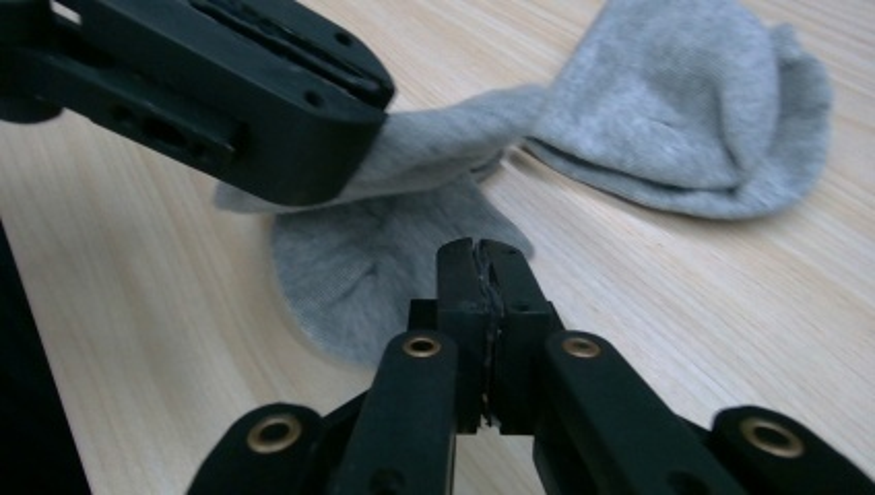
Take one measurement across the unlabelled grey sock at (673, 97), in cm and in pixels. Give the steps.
True size ~ 8.0 cm
Endpoints: (572, 58), (825, 155)
Size in the image = sqrt((825 - 572)**2 + (155 - 58)**2) = 271 px
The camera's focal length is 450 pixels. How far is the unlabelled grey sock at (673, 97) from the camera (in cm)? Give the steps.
Depth = focal length * true size / size in the image = 450 * 8.0 / 271 = 13.3 cm
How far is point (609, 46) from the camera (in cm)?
15.1
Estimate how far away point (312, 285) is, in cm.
12.4
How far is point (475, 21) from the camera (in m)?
0.199
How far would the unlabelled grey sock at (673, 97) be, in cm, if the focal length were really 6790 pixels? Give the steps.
Depth = focal length * true size / size in the image = 6790 * 8.0 / 271 = 200.4 cm
